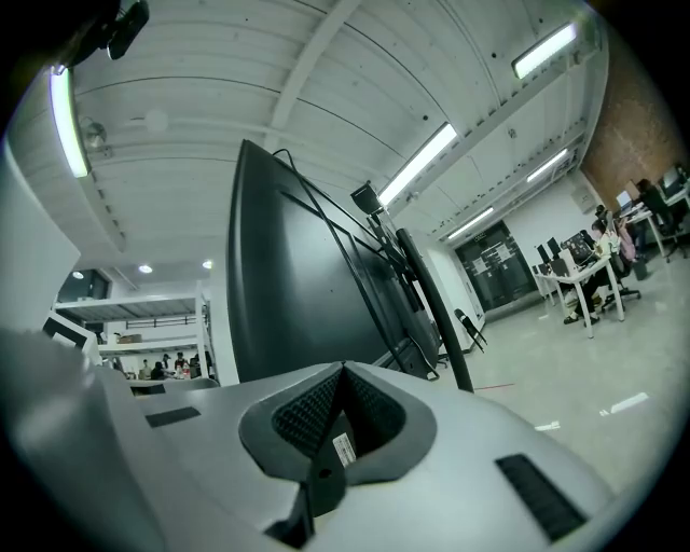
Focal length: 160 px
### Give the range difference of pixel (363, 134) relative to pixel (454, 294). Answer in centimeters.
-187 cm

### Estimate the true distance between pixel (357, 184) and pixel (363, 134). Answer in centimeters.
67 cm

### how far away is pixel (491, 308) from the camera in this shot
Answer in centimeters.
405 cm

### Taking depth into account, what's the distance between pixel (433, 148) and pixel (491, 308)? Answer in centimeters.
526 cm

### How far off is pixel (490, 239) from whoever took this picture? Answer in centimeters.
398 cm

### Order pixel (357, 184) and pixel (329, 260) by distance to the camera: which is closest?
pixel (329, 260)

